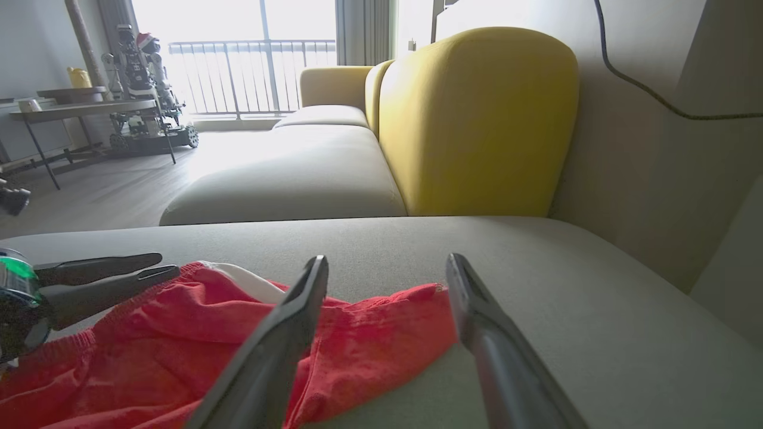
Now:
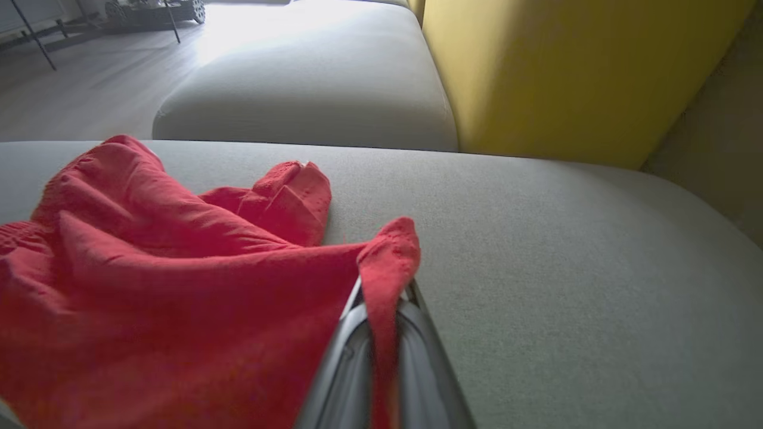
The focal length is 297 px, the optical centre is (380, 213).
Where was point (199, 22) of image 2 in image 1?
[193, 147]
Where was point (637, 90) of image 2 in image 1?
[515, 163]
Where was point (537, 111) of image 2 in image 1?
[452, 184]
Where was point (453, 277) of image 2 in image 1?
[383, 282]
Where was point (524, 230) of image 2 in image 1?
[436, 254]
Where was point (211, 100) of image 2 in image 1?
[211, 198]
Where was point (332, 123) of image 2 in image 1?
[306, 207]
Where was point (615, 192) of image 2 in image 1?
[509, 229]
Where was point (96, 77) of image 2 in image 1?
[96, 194]
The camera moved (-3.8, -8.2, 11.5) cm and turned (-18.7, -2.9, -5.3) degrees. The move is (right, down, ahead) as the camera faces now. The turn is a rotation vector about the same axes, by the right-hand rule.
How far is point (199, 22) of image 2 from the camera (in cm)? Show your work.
Same point in image 1: (193, 147)
Lens distortion: small
With the camera's turn undone = (193, 147) rotated by (18.7, 2.9, 5.3) degrees = (200, 18)
Disparity in y = 18 - 22 = -4 px, too small to triangulate
Estimated depth ~ 220.7 cm
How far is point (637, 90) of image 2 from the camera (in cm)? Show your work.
Same point in image 1: (515, 163)
Lens distortion: too large to triangulate
Estimated depth ~ 37.2 cm
